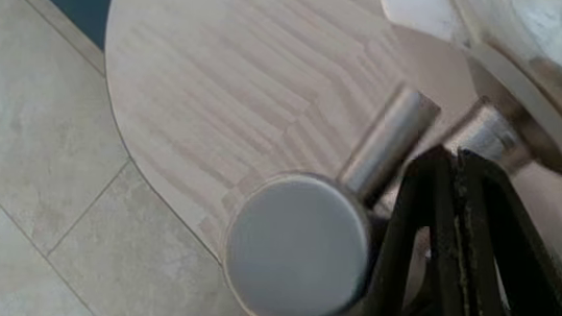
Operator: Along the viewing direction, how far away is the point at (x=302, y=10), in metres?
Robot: 0.425 m
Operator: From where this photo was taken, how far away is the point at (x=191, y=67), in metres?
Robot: 0.448 m
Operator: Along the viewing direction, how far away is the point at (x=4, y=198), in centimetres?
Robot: 146.0 cm
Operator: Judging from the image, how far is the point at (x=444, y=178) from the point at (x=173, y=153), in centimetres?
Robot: 33.5 cm
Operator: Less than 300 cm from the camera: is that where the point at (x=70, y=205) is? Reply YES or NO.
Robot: YES
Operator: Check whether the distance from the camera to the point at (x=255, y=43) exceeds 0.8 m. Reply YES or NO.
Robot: NO
